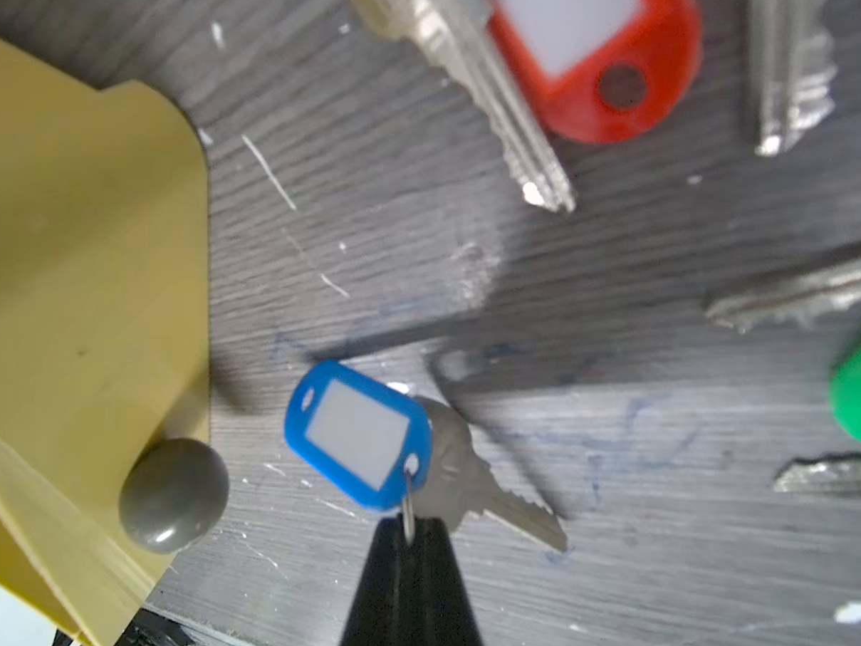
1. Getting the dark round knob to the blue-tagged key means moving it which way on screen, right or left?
right
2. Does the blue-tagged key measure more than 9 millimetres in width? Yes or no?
yes
